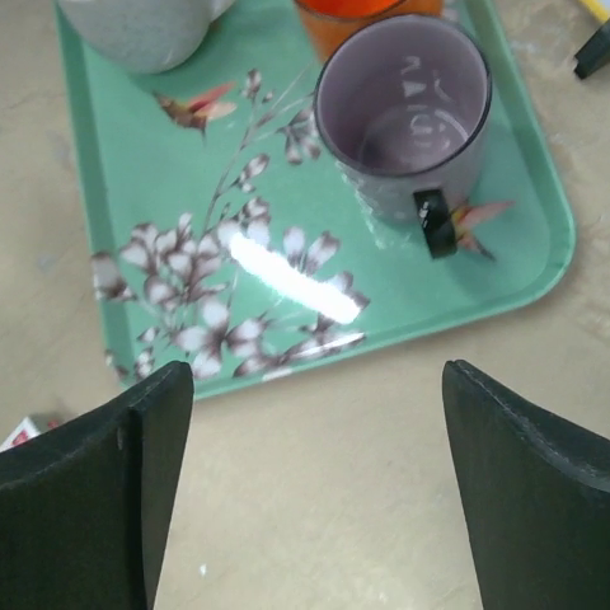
<question>If the mug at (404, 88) were slid sideways to the nearer side edge of the photo, which edge would it reach, left or right?</question>
<answer>right</answer>
<question>Would shoving the mug leftward bring it closer to the middle of the picture?</question>
<answer>yes</answer>
<question>If the gripper slid straight sideways into the black handle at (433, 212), which side of the black handle, as the camera sees it, would not take the hit, right or left?</question>
<answer>right</answer>
<question>Should the camera swing left or right to bring the black handle toward the centre of the view?</question>
<answer>right</answer>
<question>With scissors working down from the picture's top, which of the mug or the black handle do they reach first?</question>
<answer>the mug</answer>
<question>In top-left-origin pixel coordinates, is the y of the black handle minus the y of the mug negative or positive?</question>
<answer>positive</answer>
